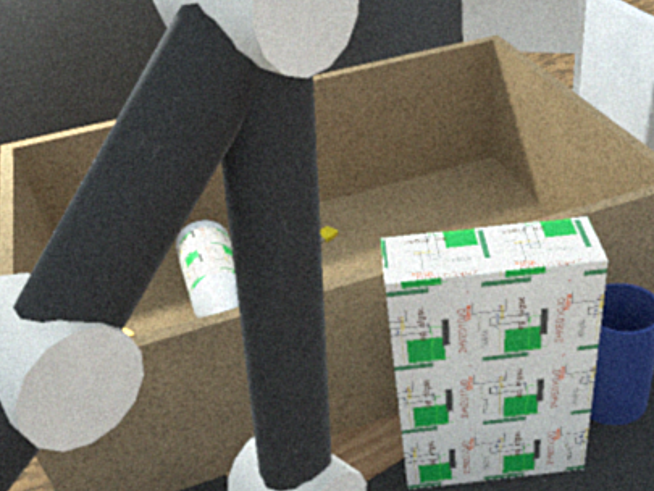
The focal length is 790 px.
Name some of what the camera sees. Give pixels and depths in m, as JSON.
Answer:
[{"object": "box", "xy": [494, 348], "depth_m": 0.570}, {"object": "mug", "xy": [625, 354], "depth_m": 0.638}, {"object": "bottle", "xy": [207, 267], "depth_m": 0.862}]

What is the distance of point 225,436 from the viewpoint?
0.686 meters

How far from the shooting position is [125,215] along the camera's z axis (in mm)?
364

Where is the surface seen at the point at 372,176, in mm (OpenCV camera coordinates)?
(61, -90, 1056)

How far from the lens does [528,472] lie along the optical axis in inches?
25.79

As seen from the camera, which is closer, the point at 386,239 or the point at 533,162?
the point at 386,239

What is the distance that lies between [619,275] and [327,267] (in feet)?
1.141

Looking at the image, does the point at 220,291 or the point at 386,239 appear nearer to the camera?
the point at 386,239

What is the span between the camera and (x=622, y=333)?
24.68 inches

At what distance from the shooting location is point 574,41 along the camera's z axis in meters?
2.019

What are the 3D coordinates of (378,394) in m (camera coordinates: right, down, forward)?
(0.047, 0.137, 0.716)

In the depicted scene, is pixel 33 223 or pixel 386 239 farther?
pixel 33 223

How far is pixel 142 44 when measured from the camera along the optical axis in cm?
118.5

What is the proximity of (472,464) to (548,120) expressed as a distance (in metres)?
0.443

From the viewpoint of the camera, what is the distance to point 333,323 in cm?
65.4

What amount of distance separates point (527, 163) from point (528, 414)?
460 mm

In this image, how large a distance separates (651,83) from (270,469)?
80.8 centimetres

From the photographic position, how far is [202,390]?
651 millimetres
